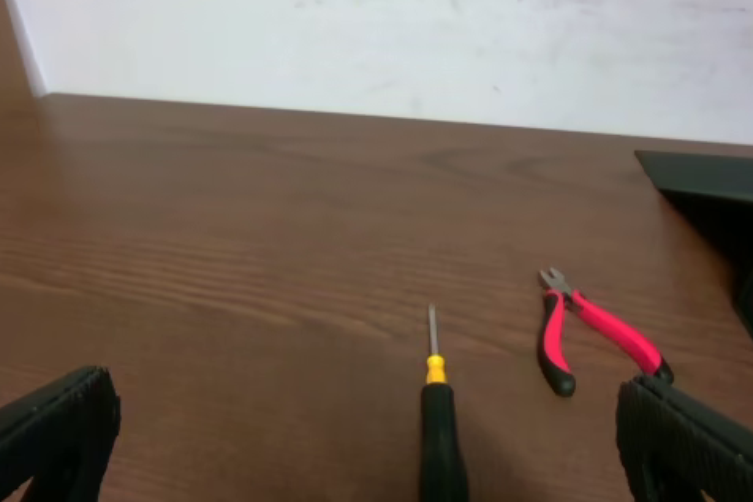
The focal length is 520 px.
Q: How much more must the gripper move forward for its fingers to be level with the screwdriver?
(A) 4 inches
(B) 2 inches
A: A
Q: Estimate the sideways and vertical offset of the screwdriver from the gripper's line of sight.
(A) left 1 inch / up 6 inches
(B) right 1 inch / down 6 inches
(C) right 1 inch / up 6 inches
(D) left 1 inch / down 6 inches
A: B
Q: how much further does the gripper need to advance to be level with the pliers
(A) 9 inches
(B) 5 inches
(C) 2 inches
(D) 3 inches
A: A
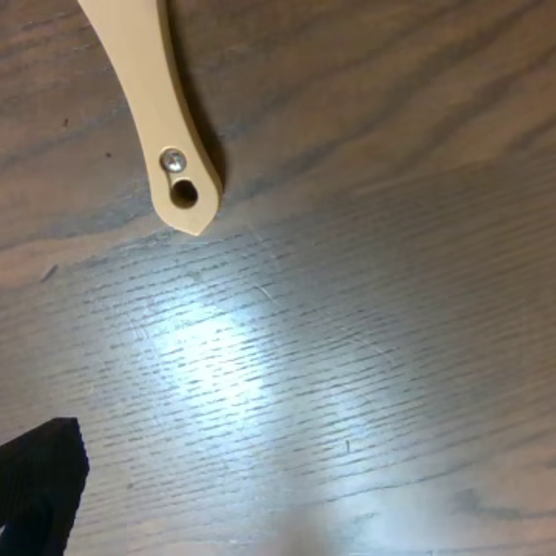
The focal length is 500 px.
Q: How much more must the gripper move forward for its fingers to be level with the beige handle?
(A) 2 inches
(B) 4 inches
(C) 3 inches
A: B
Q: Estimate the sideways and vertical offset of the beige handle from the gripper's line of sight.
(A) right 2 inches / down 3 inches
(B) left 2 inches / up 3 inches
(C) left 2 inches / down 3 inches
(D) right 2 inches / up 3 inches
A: B
